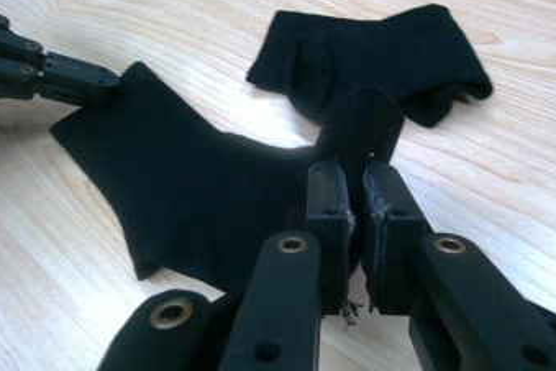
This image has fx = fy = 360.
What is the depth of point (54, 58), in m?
0.208
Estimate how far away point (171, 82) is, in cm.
24.7
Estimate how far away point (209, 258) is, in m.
0.178
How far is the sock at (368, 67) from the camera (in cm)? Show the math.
Actual size ≈ 13.8 cm
Opposite edges: (248, 73), (479, 63)
Size in the image = √((479 - 248)² + (73 - 63)²) = 231 px
Distance = focal length × actual size / size in the image = 360 × 13.8 / 231 = 21.5 cm
